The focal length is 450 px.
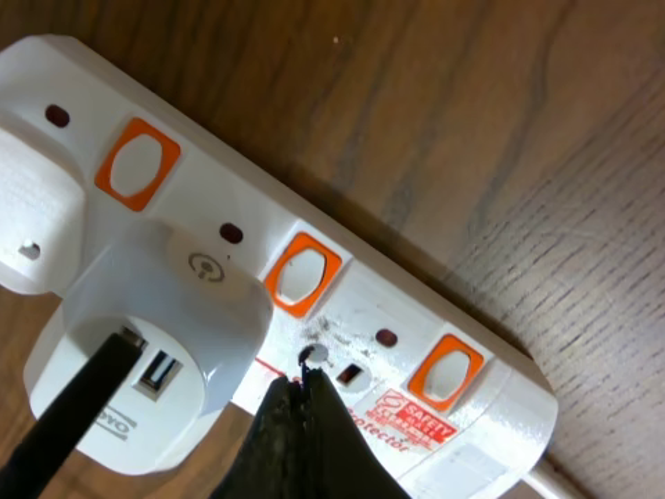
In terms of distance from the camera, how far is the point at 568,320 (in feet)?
0.520

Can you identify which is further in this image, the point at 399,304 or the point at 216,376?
the point at 399,304

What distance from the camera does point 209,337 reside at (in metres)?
0.097

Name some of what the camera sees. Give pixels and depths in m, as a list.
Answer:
- white adapter [157,333]: 0.095 m
- socket [259,237]: 0.125 m

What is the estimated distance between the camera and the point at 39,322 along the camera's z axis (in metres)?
0.171

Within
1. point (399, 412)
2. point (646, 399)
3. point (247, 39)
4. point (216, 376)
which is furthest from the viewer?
point (646, 399)

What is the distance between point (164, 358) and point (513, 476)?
123mm

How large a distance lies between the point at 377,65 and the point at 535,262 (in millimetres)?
79

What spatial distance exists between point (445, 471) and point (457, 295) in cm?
6.0

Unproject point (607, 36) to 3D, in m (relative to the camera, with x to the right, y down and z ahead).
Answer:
(0.070, -0.054, 0.122)

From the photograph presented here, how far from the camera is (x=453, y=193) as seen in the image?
0.141 meters

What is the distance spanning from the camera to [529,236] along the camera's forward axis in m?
0.146

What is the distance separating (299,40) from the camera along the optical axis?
123 millimetres

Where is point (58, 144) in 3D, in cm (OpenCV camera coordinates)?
(-7.2, -2.8, 11.1)

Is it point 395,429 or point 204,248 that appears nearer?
point 204,248

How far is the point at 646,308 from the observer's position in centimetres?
15.5

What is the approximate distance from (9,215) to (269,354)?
0.086 m

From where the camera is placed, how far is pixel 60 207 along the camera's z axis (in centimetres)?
11.6
